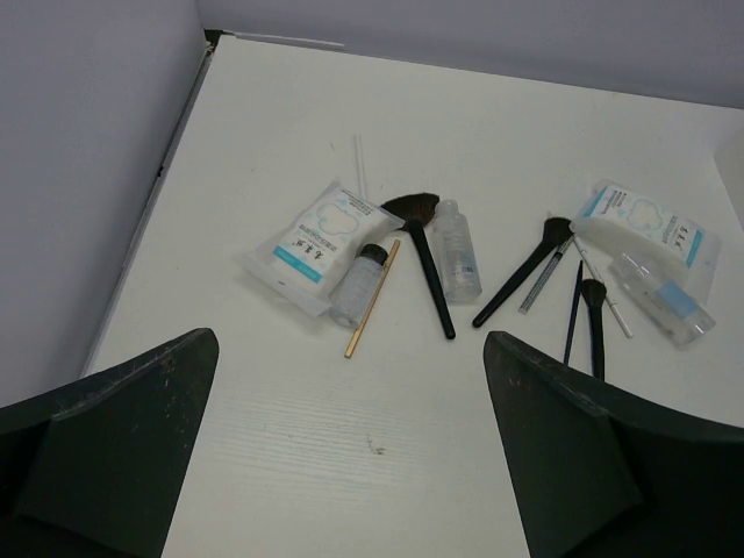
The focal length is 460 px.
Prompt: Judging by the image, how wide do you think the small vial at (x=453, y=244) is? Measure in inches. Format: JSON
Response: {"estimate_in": 1.5}

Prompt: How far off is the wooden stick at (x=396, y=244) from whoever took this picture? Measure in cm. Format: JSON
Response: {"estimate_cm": 52.2}

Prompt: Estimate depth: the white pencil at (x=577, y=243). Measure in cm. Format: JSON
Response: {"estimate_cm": 54.4}

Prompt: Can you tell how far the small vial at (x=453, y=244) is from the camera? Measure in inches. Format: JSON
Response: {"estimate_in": 19.3}

